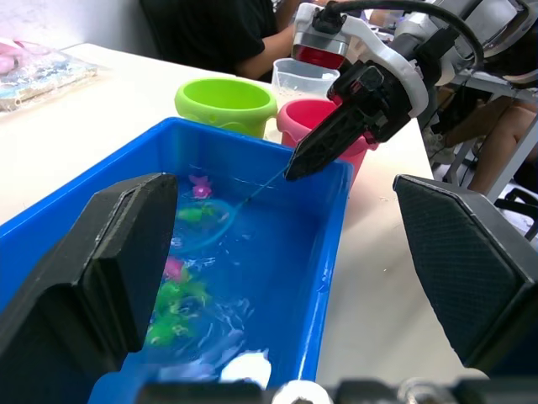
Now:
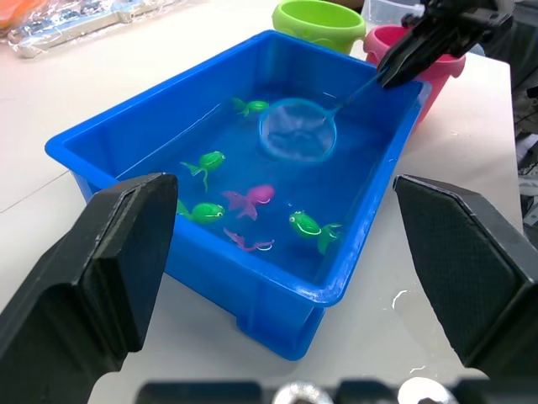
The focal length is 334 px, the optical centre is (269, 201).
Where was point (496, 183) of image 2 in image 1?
hidden
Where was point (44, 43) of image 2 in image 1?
out of view
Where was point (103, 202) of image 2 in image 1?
on the gripper
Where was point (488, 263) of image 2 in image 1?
on the gripper
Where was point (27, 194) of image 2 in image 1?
out of view
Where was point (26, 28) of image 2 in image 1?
out of view
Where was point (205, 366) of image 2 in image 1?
out of view
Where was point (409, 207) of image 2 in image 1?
on the gripper
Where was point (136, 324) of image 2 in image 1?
on the gripper
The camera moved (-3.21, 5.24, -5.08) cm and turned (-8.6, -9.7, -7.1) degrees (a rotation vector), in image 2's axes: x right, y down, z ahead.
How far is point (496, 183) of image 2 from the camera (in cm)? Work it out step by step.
Same point in image 1: hidden, so can't triangulate
Depth: about 35.4 cm
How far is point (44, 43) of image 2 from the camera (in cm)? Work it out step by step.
Same point in image 1: out of view, so can't triangulate
Depth: about 47.5 cm
